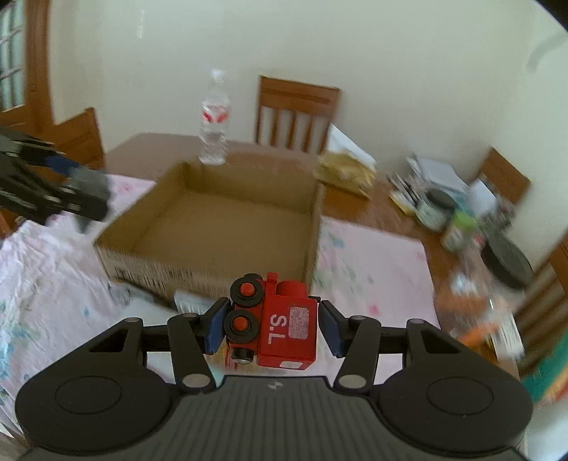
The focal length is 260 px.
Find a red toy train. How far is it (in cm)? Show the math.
Location: (271, 322)
Endpoints: (226, 316), (316, 323)
Size in pixels = sqrt((316 - 226)^2 + (323 - 316)^2) = 90 px
Real size: about 4.3 cm
Depth = focal length * real size / size in pixels = 260 * 4.3 / 90 = 12.4 cm
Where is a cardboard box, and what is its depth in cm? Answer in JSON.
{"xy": [208, 226], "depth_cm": 39.8}
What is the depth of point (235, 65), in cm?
107.7
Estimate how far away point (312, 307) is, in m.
0.12
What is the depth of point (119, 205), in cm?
42.5
